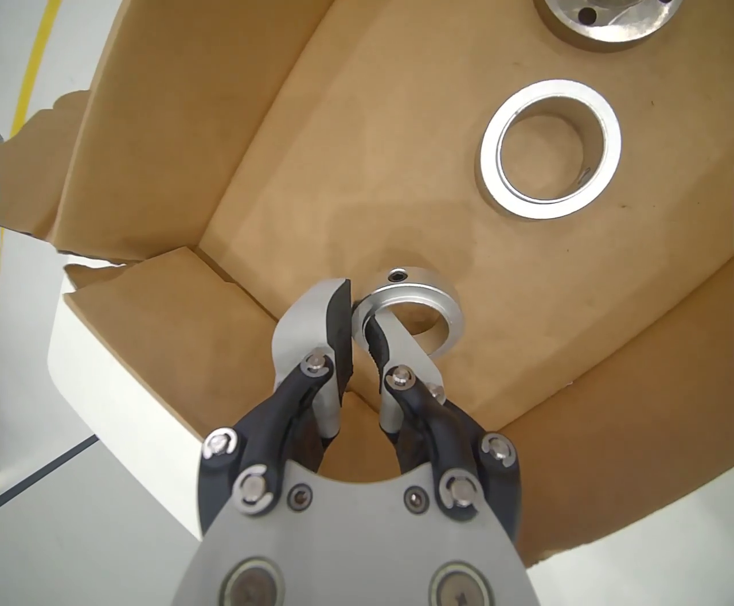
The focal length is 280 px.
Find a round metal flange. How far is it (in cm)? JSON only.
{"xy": [569, 100], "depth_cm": 9.2}
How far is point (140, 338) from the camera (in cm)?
11.8
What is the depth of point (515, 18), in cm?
9.6
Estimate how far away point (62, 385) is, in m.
0.261
